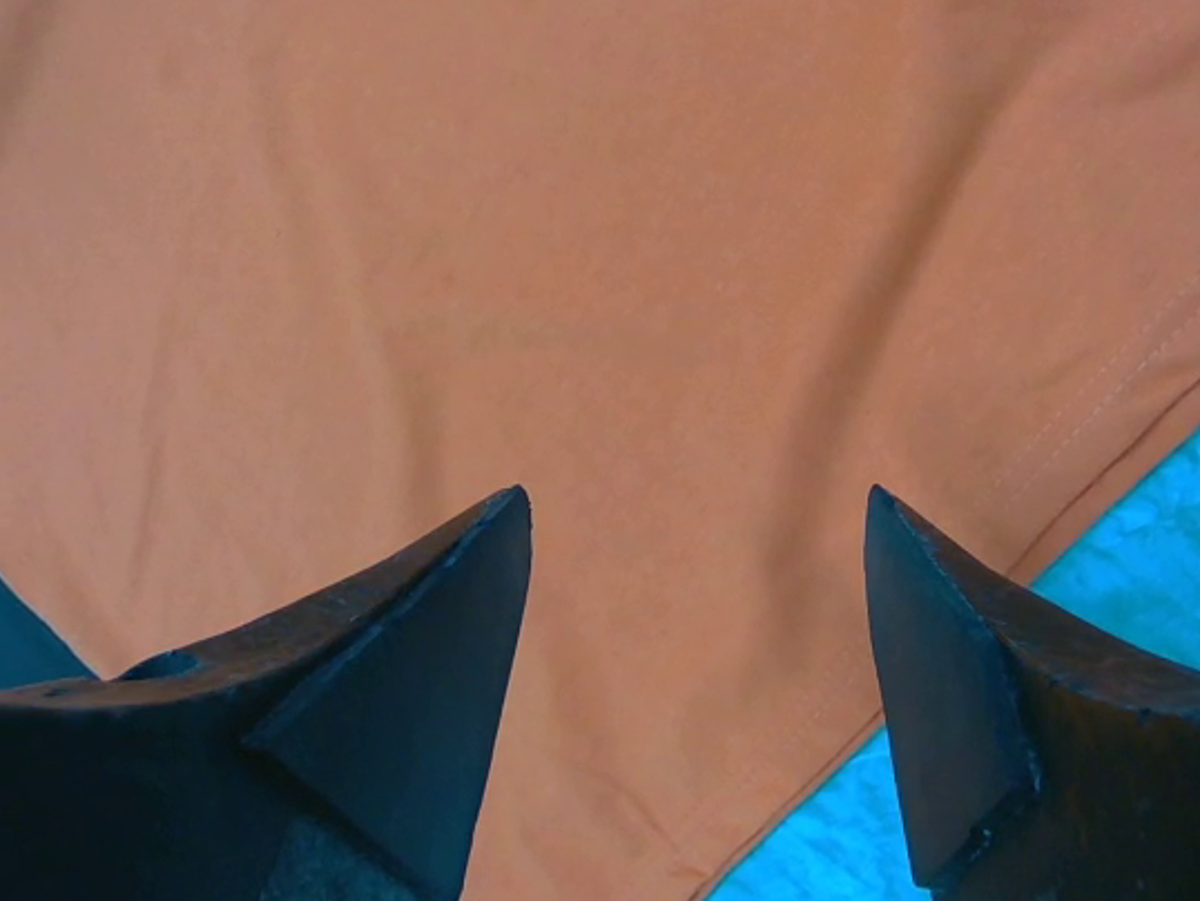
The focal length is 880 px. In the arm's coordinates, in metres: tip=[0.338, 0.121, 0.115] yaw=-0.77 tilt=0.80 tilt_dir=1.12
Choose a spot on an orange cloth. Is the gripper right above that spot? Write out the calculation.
Orange cloth: pixel (694, 208)
Where the gripper would land: (825, 427)
Offset right in the image ≈ -0.039 m
Offset up in the image ≈ 0.061 m
Image right, in the arm's axes = (cos(yaw), sin(yaw)) = (cos(-0.77), sin(-0.77)) = (0.718, -0.696)
Image up, in the arm's axes = (-sin(yaw), cos(yaw)) = (0.696, 0.718)
Move = offset right × image right + offset up × image up = -0.039 × (0.718, -0.696) + 0.061 × (0.696, 0.718) = (0.014, 0.071) m
Target = tip + move = (0.338, 0.121) + (0.014, 0.071) = (0.352, 0.192) m
Distance to move = √(0.014² + 0.071²) = 0.072 m
Lined up (within 0.02 m)? 0.072 ≥ 0.02, so no
